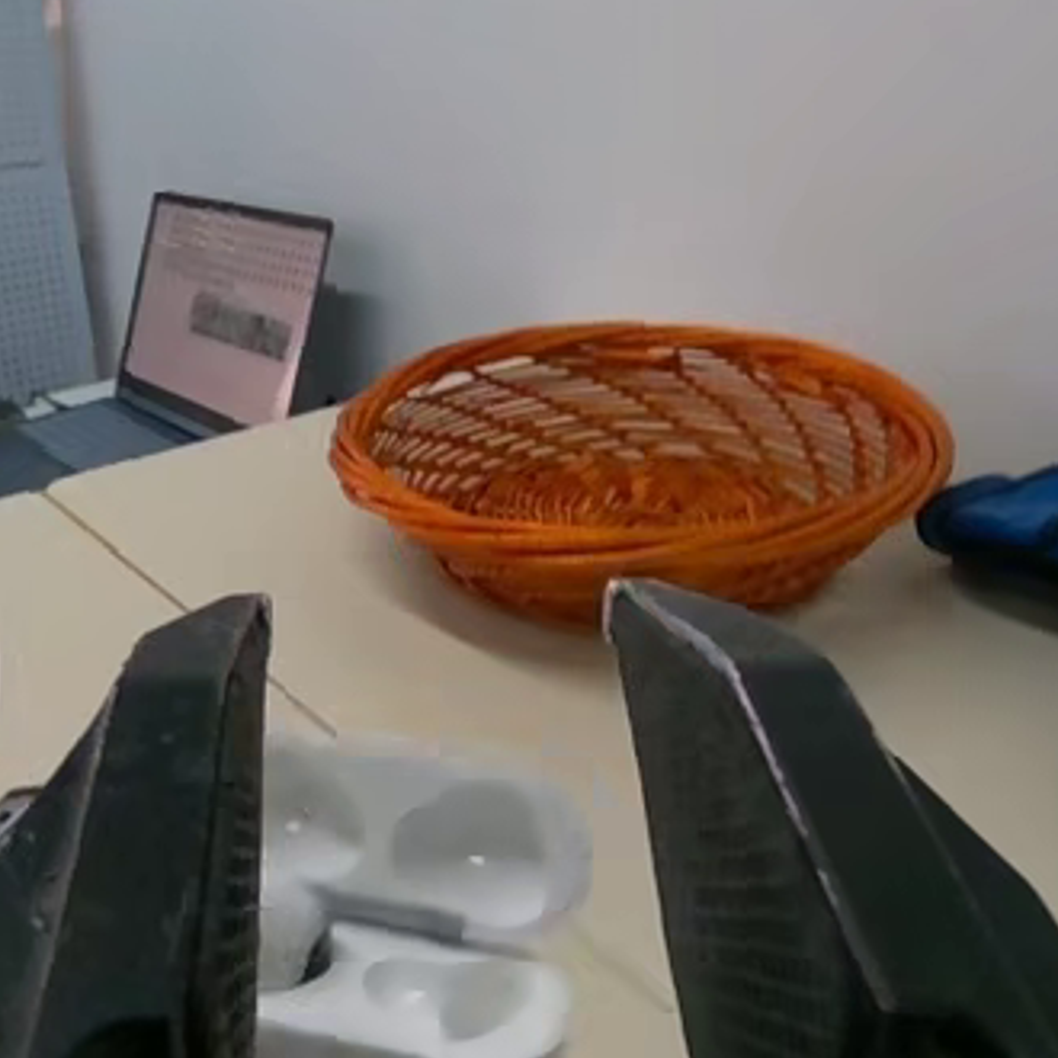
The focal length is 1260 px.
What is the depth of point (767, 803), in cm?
6.9
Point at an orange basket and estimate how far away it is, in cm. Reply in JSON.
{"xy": [562, 460], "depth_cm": 69.7}
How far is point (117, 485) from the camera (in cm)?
74.1
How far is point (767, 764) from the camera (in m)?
0.070
